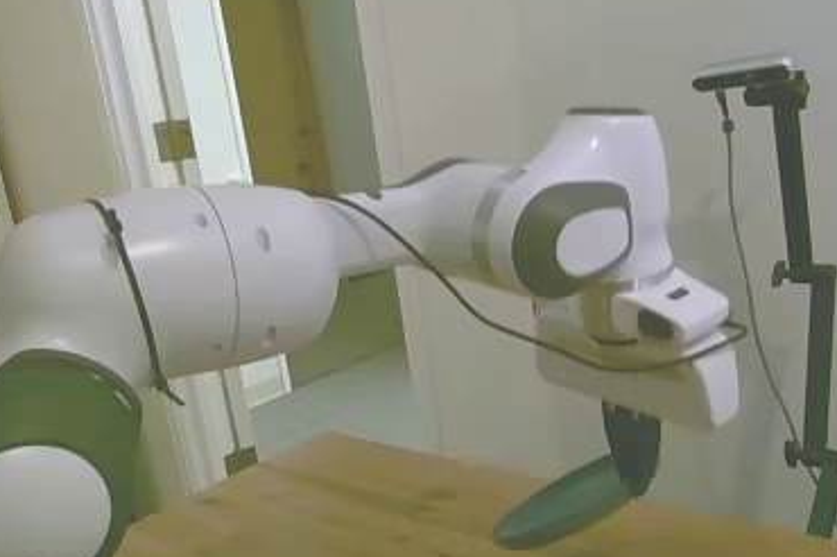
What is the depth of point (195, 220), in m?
0.481
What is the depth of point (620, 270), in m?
0.702
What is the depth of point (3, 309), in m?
0.452
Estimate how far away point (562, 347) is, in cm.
81.0
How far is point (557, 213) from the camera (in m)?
0.625
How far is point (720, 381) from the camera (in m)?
0.700
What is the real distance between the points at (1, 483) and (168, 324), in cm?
12.1
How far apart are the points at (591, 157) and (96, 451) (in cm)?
40.9
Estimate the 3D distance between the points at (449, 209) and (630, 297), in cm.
16.0
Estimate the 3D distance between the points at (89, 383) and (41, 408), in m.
0.032
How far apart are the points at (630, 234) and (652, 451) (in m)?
0.232
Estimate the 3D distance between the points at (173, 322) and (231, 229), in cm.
6.3
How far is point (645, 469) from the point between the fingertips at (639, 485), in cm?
2.7
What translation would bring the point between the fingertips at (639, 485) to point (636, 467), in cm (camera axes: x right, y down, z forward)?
-0.7, -2.0, -2.3
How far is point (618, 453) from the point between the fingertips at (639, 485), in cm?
3.9
